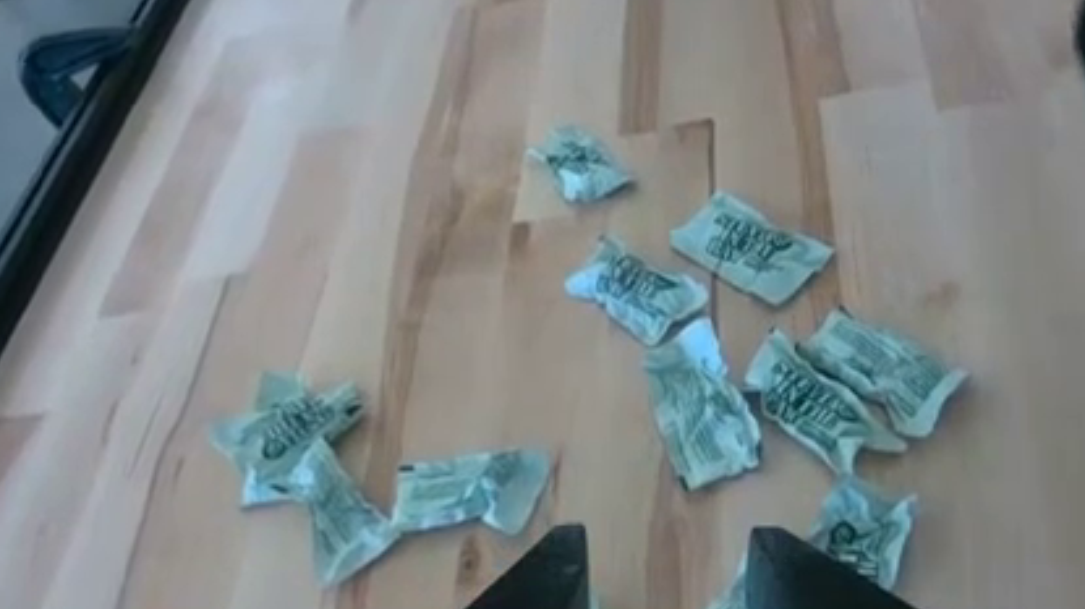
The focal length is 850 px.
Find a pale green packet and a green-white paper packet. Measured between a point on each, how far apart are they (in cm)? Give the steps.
Pale green packet: at (884, 367), depth ≈ 26.8 cm
Green-white paper packet: at (762, 260), depth ≈ 30.8 cm
Offset in the image plane ≈ 5.2 cm
Depth offset = 30.8 − 26.8 = 4.0 cm
Straight-line distance = √(offset in the image plane² + depth offset²) = √(5.2² + 4.0²) = 6.6 cm
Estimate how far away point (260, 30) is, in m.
0.519
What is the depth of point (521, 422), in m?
0.305
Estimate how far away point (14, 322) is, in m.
0.427
